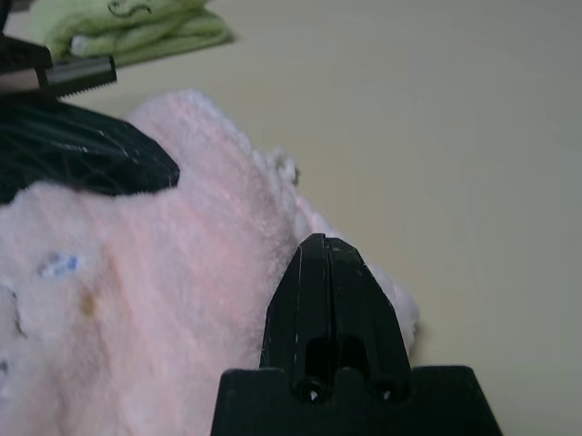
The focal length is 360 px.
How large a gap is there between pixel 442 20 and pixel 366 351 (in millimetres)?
453

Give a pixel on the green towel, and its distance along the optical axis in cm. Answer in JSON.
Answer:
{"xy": [137, 27], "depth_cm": 32.8}

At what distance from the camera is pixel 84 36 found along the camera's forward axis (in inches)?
12.31

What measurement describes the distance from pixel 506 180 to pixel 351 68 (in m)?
0.17

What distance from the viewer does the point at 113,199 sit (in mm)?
144

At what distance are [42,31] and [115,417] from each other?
0.36 metres

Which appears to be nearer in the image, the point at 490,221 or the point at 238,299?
the point at 238,299

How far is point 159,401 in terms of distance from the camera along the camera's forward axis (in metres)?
0.09

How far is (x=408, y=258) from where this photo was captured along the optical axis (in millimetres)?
165

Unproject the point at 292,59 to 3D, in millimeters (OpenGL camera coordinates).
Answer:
(5, 152, -337)

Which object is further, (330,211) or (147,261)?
(330,211)

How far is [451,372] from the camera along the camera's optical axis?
61 millimetres

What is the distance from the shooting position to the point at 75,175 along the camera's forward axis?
6.06 inches

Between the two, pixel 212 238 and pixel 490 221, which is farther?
pixel 490 221

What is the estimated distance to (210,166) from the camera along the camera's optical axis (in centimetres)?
15.0

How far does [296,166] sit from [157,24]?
23.3 centimetres

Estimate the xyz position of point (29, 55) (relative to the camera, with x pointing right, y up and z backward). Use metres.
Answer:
(-0.109, 0.070, -0.150)

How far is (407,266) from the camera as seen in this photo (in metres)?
0.16
